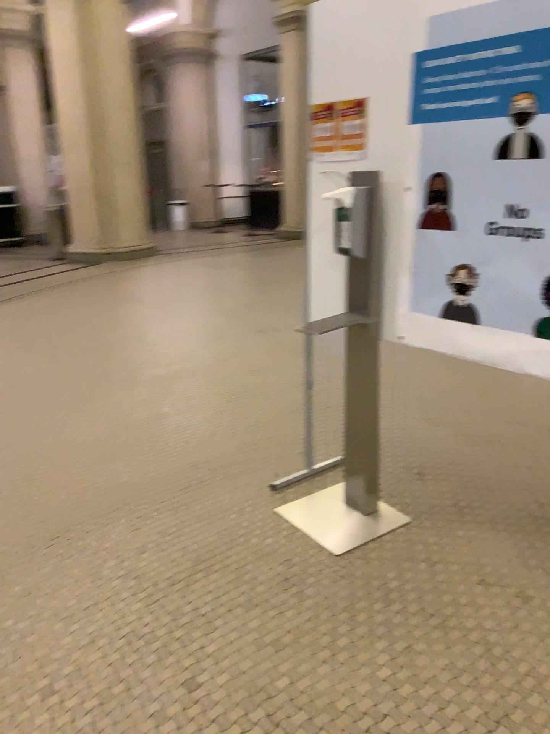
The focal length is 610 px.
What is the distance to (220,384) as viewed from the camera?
403 cm

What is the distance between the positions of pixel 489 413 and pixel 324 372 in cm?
120

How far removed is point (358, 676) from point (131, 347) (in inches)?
144

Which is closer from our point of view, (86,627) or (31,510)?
(86,627)

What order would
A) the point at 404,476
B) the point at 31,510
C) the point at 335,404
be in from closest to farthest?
the point at 31,510 < the point at 404,476 < the point at 335,404

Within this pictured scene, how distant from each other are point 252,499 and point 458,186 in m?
1.52

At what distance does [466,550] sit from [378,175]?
1398 millimetres

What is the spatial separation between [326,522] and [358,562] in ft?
0.90

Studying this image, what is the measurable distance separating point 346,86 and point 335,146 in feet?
0.68

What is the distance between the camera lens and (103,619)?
1935mm

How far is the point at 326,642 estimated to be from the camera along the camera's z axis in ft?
5.98

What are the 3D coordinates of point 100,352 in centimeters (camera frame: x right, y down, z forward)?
(-137, -5, 481)

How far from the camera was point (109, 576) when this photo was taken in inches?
84.5

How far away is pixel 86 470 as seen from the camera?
2.93 meters

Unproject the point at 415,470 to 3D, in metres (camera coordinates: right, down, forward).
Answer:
(0.66, 0.52, 2.84)

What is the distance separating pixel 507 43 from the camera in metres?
1.71

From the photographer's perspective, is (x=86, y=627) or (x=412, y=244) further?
(x=412, y=244)

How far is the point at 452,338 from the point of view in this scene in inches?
79.4

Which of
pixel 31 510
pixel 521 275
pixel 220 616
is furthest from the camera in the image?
pixel 31 510

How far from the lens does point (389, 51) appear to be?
201 cm

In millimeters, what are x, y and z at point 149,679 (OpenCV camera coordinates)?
(-349, 894, 1697)

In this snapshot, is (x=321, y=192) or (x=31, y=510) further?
(x=31, y=510)

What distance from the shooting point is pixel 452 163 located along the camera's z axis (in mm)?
1902
